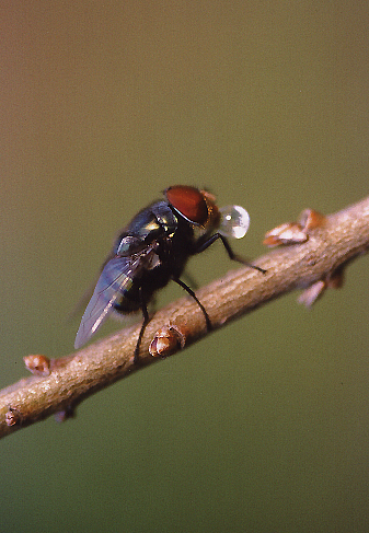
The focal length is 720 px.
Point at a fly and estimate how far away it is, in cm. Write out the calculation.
Location: (160, 255)
Edges: (75, 343), (241, 207)
Size in the image = √((241 − 75)² + (343 − 207)²) = 215 px
Physical size ≈ 1.0 cm
Distance from the camera = focal length × physical size / size in the image = 720 × 1.0 / 215 = 3.3 cm
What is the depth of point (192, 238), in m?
0.035
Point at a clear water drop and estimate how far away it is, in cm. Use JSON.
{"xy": [233, 221], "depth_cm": 3.3}
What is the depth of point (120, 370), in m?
0.029
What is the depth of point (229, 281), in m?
0.030
